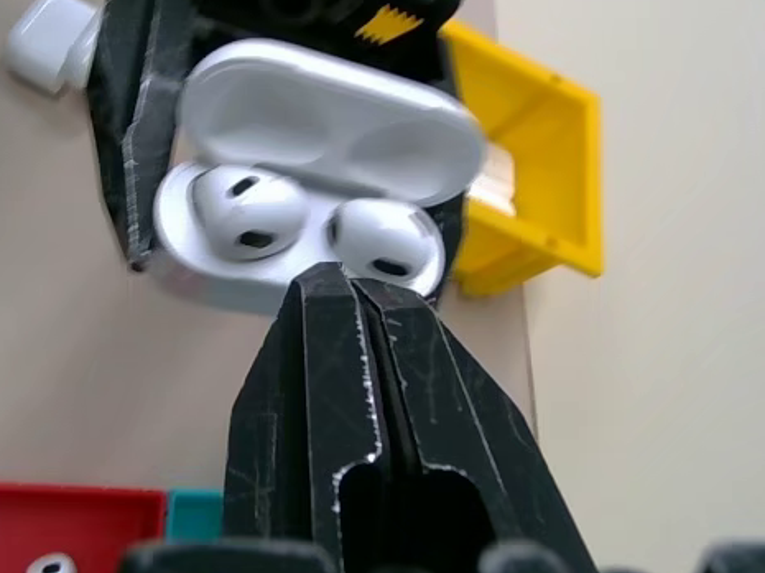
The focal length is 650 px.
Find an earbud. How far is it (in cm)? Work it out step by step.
Location: (250, 209)
Endpoints: (194, 214), (306, 214)
Apparent size = 306 − 194 = 112 px
Actual size ≈ 1.7 cm
Distance from the camera = focal length × actual size / apparent size = 650 × 1.7 / 112 = 9.9 cm
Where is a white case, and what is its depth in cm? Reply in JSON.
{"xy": [346, 127], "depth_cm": 10.6}
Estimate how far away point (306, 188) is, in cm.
11.1
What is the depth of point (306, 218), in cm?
10.8
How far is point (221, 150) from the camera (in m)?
0.105
